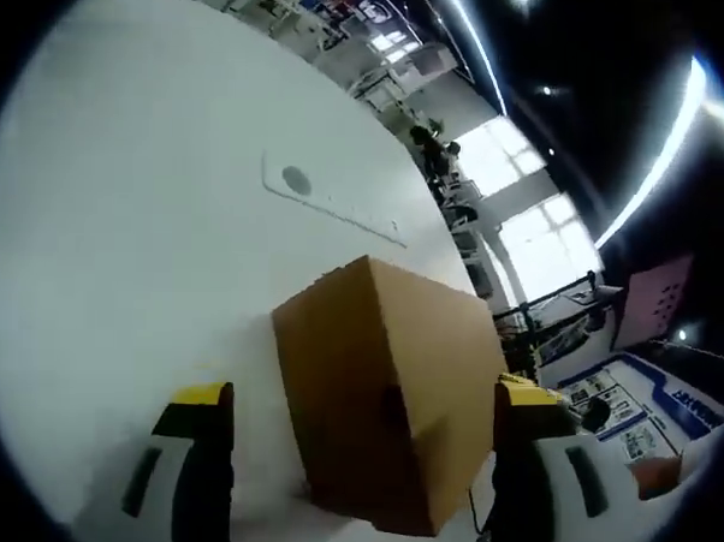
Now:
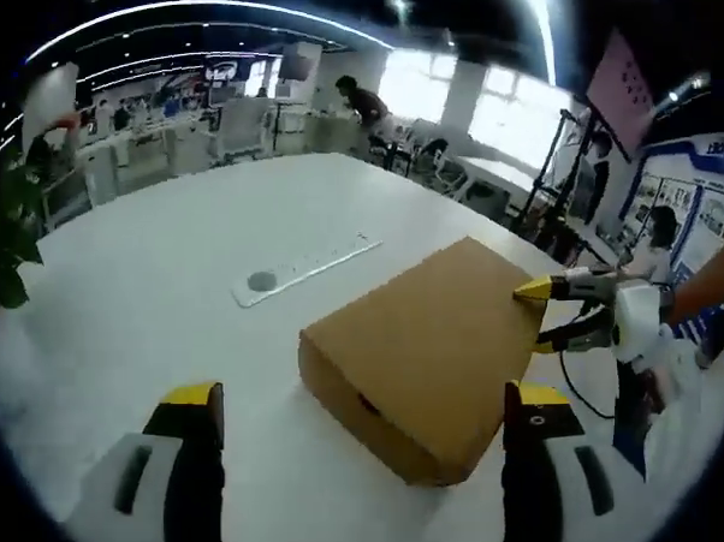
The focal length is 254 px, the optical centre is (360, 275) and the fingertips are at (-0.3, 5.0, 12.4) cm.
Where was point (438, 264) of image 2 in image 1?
[450, 297]
